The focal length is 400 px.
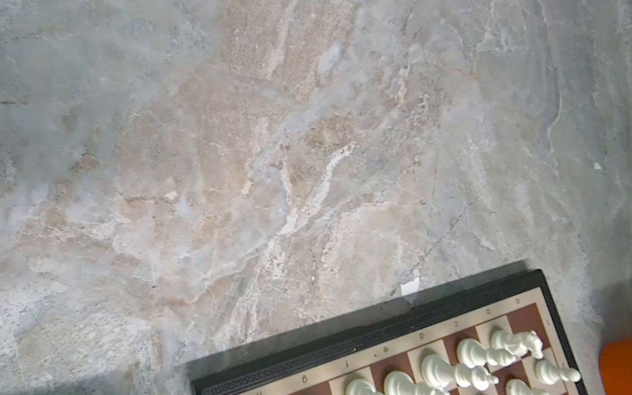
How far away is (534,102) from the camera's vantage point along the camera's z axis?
442 millimetres

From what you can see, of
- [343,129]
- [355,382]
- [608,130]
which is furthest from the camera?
[608,130]

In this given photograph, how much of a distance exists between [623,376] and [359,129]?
27.1 cm

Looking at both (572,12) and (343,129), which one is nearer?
(343,129)

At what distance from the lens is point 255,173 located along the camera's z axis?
0.289 m

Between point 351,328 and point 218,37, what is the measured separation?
0.727 feet

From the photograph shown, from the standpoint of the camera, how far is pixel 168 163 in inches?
10.23

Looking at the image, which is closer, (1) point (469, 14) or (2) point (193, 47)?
(2) point (193, 47)

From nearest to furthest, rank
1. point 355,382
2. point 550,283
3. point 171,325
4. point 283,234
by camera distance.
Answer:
point 171,325 < point 355,382 < point 283,234 < point 550,283

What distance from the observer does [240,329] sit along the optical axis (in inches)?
10.13

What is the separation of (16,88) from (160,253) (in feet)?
0.447

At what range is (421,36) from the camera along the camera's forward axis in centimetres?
39.7

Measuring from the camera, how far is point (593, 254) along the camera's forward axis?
1.399ft

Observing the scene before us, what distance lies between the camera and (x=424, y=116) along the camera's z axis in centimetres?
37.6

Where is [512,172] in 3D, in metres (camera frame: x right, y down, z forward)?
(0.163, -0.019, 0.407)

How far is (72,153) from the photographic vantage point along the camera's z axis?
23.1 cm

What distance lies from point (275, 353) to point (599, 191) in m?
0.351

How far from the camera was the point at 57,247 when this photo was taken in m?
0.215

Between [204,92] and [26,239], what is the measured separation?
15.2 centimetres

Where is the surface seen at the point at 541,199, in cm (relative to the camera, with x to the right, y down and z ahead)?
(18.7, 0.3, 41.4)

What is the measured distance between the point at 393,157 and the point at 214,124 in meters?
0.148

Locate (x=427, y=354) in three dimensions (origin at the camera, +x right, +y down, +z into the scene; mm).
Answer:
(72, 102, 303)
